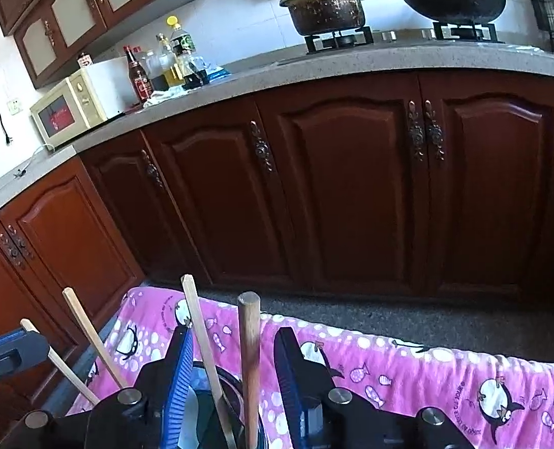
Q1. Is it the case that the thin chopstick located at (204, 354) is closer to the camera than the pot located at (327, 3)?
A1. yep

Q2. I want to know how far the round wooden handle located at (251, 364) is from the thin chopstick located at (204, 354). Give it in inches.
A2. about 1.4 inches

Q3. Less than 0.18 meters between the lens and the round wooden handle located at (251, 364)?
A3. yep

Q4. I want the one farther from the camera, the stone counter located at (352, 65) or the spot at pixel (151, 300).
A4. the stone counter located at (352, 65)

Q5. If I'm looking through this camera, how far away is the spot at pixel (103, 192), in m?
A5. about 1.139 meters

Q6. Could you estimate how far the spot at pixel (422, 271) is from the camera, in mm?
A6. about 872 millimeters

